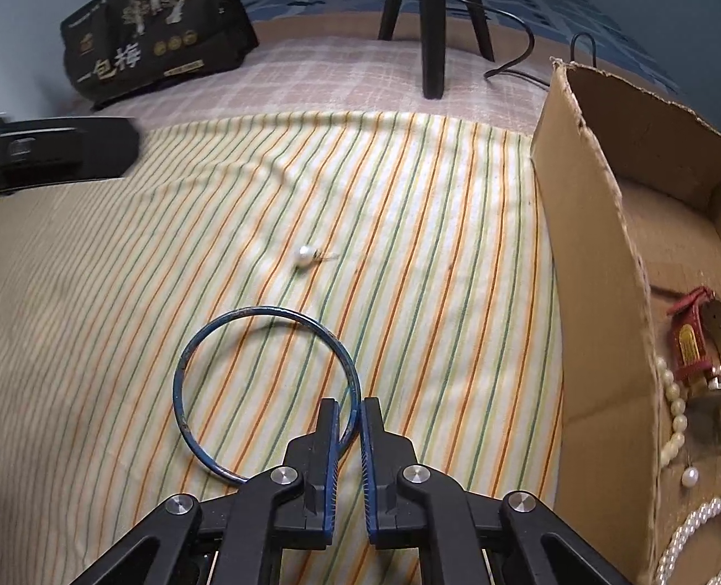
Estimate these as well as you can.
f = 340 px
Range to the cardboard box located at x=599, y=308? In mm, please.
roughly 85 millimetres

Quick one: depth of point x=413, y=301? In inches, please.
roughly 5.2 inches

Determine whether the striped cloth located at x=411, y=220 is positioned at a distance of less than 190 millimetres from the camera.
yes

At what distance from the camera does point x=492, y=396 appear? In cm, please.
roughly 11.2 centimetres

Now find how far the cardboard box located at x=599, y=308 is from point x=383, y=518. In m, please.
roughly 0.084 metres

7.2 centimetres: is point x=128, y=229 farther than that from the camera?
yes

